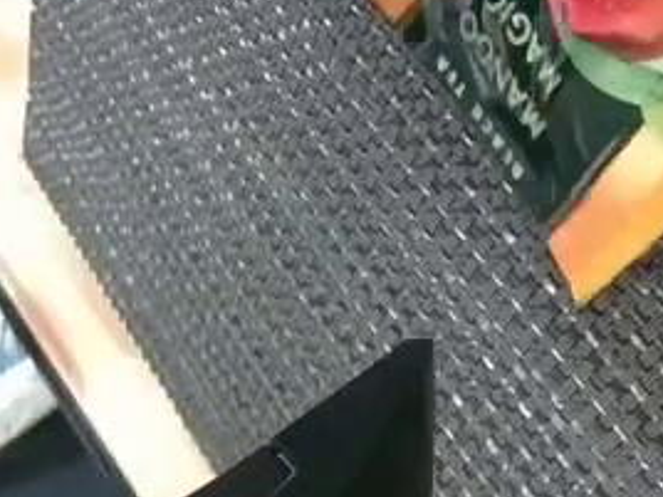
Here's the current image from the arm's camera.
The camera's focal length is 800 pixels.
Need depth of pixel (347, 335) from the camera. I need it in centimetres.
16.8 cm.
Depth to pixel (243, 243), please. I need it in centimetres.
19.4 cm.
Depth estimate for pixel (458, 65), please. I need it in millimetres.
121 mm.
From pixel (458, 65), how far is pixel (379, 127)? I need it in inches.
0.9 in.
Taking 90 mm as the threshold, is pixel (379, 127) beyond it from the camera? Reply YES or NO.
YES.
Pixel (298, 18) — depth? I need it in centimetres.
15.2 cm.
